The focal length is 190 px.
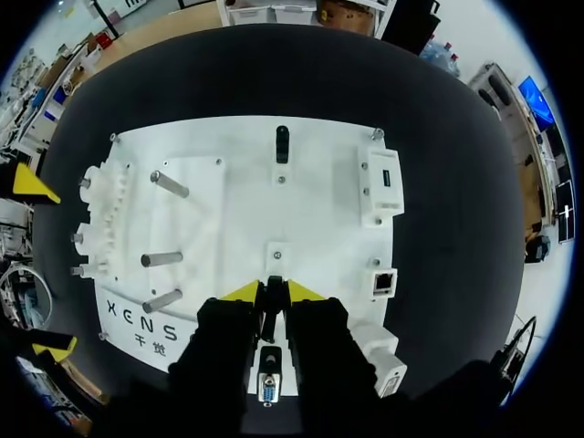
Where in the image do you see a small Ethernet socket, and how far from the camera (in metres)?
[384, 284], 0.117 metres

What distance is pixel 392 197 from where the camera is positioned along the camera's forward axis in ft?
0.401

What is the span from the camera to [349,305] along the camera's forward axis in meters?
0.131

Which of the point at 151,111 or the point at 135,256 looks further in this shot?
the point at 151,111

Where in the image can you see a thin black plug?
[272,299]

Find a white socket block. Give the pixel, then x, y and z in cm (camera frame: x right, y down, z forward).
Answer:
(381, 188), at (7.1, -1.8, 12.3)

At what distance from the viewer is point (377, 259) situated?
13.5cm

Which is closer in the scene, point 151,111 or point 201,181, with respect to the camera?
point 201,181

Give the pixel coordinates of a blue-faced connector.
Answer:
(268,388)

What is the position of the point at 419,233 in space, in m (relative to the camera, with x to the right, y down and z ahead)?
(0.126, 0.018, 0.144)

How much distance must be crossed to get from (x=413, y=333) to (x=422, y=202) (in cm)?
13.1

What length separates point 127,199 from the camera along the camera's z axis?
5.55 inches

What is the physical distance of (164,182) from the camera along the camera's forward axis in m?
0.105

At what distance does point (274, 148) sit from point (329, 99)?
8.2 centimetres

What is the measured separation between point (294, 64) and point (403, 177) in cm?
17.0

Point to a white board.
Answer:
[228, 182]

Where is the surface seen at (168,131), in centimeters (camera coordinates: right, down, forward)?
(-11.1, -8.0, 15.3)

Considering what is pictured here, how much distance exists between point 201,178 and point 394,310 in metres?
0.199

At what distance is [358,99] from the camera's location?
16.4cm

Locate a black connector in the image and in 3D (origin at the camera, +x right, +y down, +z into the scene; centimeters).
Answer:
[280,144], at (-0.1, -4.1, 11.1)

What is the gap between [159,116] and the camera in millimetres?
162

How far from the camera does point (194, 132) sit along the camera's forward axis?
152 millimetres

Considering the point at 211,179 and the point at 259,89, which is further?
the point at 259,89
